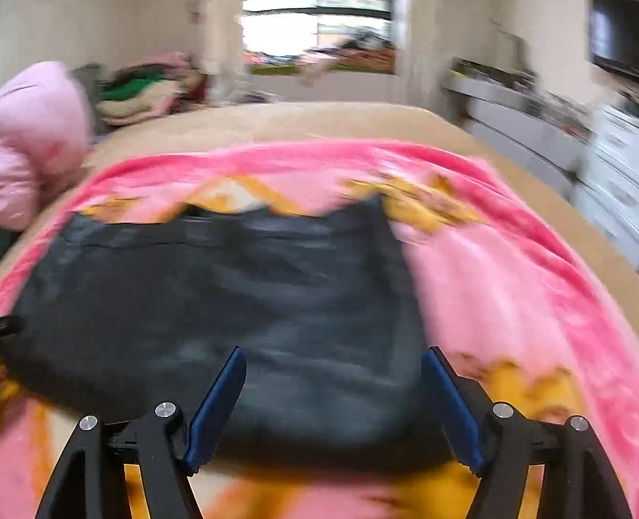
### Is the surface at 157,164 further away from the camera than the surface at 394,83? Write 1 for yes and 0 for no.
0

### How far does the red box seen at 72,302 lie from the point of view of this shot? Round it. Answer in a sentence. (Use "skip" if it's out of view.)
skip

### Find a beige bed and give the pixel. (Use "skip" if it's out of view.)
336,117

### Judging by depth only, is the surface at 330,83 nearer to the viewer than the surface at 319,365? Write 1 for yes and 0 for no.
0

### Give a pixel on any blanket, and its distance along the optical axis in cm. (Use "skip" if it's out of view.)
502,297, 24 cm

